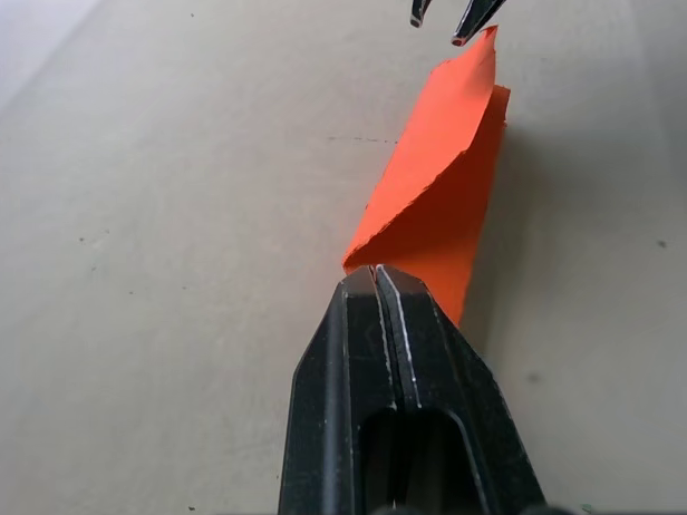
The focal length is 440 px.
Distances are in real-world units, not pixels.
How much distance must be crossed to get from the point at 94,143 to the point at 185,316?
8.9cm

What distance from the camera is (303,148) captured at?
0.607ft

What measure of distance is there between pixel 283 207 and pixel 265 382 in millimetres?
67

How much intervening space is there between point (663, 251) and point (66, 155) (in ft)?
0.764

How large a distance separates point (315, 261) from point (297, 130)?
0.067m

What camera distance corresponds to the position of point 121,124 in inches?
7.17

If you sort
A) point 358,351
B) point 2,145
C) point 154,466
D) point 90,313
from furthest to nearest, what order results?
point 2,145, point 90,313, point 154,466, point 358,351

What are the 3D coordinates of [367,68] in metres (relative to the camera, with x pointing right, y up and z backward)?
(0.012, 0.092, -0.213)

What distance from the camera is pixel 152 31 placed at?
0.706 ft

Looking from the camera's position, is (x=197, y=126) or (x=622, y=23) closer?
(x=197, y=126)

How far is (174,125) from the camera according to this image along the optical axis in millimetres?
184

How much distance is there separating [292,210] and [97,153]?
82 millimetres

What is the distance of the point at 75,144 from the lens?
0.574 ft

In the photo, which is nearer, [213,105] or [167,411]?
[167,411]

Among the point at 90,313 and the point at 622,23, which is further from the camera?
the point at 622,23

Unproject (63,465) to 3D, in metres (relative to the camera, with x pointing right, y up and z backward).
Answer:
(-0.075, -0.055, -0.116)

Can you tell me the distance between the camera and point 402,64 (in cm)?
21.6

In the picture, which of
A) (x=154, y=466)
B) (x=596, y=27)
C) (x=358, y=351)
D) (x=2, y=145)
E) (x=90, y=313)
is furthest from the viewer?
(x=596, y=27)

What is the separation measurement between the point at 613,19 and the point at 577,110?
0.088 meters

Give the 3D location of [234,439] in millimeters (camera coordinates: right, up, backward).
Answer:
(-30, -51, -122)

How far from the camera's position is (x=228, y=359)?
0.442ft

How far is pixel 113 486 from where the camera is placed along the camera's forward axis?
11.4 centimetres

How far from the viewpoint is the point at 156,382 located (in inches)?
5.10
